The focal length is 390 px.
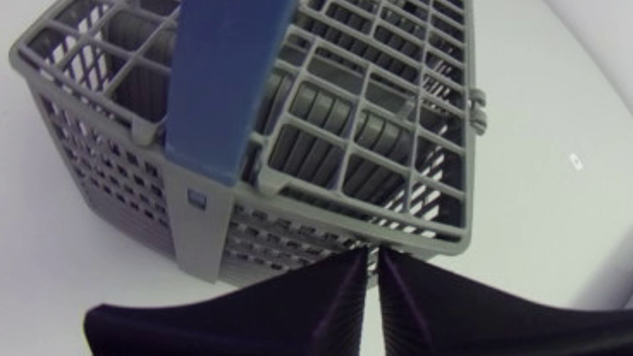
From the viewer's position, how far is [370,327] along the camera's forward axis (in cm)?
20.4

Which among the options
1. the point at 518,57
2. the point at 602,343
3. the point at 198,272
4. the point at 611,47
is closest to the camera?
the point at 602,343

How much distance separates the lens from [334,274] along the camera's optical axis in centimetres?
7.9

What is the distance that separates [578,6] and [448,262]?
539 millimetres

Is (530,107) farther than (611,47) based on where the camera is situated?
No

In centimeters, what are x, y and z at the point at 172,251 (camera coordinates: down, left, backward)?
(3.6, 7.0, -17.8)

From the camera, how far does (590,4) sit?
469mm

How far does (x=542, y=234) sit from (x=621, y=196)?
0.175 meters

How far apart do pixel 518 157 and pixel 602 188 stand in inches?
5.26

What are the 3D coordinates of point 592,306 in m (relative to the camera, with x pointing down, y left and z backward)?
(0.115, -0.225, -0.256)

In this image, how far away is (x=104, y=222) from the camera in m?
0.187

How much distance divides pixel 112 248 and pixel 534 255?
0.934 feet

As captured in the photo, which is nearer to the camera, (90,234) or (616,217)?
(90,234)

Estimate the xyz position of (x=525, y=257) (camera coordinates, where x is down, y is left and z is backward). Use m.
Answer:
(0.063, -0.155, -0.261)

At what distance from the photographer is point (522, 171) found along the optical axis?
1.000 feet

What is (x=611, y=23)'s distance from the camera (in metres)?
0.449

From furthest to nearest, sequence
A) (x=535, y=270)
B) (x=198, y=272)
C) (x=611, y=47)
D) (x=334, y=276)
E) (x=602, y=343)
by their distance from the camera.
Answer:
(x=611, y=47) > (x=535, y=270) > (x=198, y=272) > (x=334, y=276) > (x=602, y=343)

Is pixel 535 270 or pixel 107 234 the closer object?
pixel 107 234

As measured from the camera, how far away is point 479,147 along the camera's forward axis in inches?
11.82

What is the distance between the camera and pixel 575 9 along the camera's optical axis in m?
0.496

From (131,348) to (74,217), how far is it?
0.581 feet

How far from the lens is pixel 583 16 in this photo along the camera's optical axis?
48.8 cm

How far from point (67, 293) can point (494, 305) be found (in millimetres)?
194
